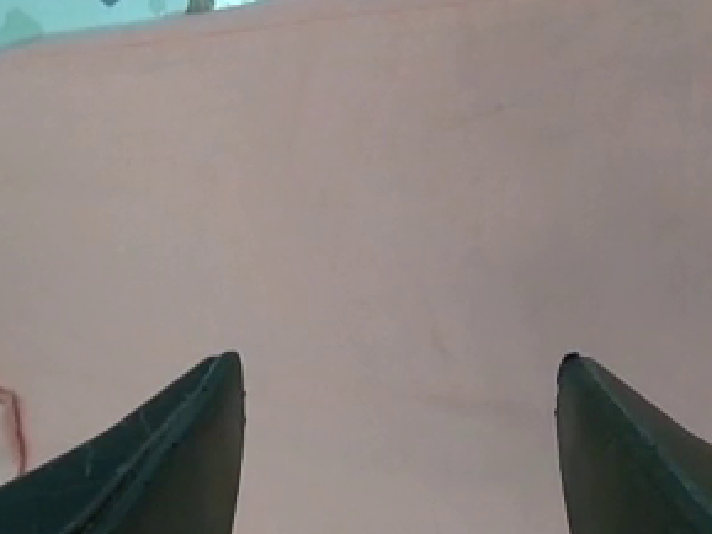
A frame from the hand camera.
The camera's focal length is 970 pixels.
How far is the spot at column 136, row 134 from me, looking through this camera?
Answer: It's roughly 297 mm from the lens.
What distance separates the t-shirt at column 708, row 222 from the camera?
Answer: Estimated at 221 mm.
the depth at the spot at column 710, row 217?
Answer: Estimated at 221 mm.
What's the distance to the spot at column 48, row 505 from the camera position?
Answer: Its depth is about 88 mm.
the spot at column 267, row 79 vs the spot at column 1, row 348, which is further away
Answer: That's the spot at column 1, row 348.
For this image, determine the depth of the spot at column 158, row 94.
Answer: 289 mm from the camera.
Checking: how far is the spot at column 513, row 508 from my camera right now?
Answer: Its depth is about 265 mm.
